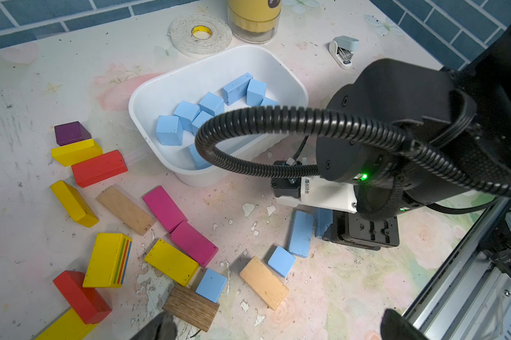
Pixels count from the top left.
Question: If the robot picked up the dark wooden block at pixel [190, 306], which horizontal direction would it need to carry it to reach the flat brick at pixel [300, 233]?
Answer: right

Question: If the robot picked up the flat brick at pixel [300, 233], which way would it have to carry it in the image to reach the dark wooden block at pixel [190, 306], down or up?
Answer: down

